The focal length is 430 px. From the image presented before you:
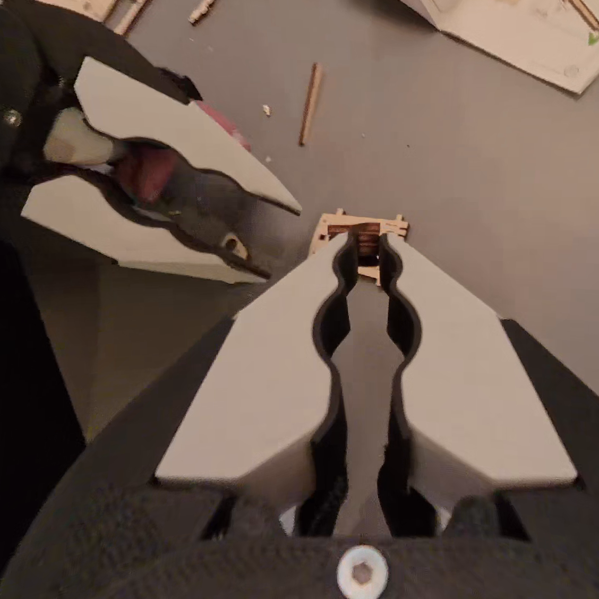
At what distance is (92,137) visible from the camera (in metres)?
0.205

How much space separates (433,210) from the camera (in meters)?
0.198

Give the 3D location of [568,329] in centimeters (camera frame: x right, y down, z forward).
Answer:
(11.0, 1.2, 15.7)

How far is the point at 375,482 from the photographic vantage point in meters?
0.182

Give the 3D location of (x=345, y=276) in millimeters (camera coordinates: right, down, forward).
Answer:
(14, -6, 117)

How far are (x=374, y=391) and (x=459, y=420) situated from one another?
124mm

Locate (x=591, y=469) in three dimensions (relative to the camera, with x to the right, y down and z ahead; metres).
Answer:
(0.045, 0.026, 0.060)

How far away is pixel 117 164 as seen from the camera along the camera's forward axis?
0.789 ft

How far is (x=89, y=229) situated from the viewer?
19.8cm

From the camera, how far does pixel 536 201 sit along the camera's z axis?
17.5 cm

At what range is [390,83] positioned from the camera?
229 mm

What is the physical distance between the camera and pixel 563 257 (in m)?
0.164

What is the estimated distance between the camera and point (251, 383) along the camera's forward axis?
82 millimetres
